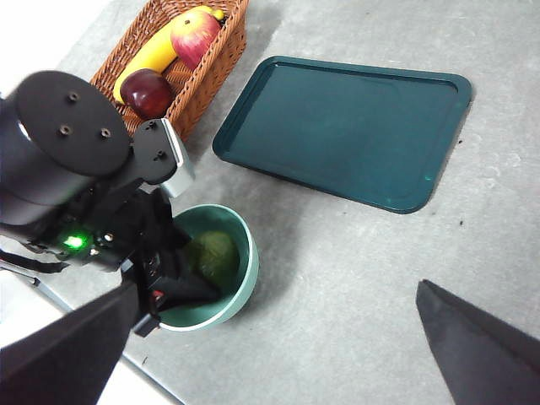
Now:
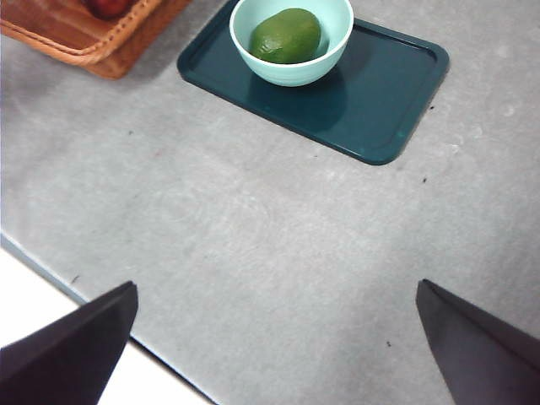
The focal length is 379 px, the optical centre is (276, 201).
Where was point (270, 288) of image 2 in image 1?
[313, 356]
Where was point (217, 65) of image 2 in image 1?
[246, 140]
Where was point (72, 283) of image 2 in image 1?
[143, 364]
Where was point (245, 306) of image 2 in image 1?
[290, 377]
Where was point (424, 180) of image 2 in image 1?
[461, 222]
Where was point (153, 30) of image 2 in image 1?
[190, 121]
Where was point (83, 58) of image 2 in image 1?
hidden
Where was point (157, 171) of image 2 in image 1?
hidden
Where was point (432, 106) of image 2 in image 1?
[460, 140]
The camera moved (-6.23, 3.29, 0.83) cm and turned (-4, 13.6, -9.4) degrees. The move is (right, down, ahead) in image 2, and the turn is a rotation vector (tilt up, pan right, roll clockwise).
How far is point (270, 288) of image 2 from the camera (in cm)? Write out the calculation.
In image 1: (313, 356)
Lens distortion: small
Without the rotation = (313, 356) rotated by (4, -13.6, 9.4) degrees = (200, 324)
Disparity in x = 200 - 270 = -70 px
Pixels from centre = 200 - 276 = -76 px
Depth = (focal length · move right - pixels from centre · move ahead) / disparity = (379 · (-6.23) - (-76) · 0.83) / (-70) = (-2361.17 - (-63.08)) / (-70) = -2298.09 / (-70) = 32.8 cm
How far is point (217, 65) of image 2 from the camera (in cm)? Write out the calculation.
In image 1: (246, 140)
Lens distortion: small
Without the rotation = (246, 140) rotated by (4, -13.6, 9.4) degrees = (165, 97)
Disparity in x = 165 - 217 = -52 px
Pixels from centre = 165 - 276 = -111 px
Depth = (focal length · move right - pixels from centre · move ahead) / disparity = (379 · (-6.23) - (-111) · 0.83) / (-52) = (-2361.17 - (-92.13)) / (-52) = -2269.04 / (-52) = 43.6 cm
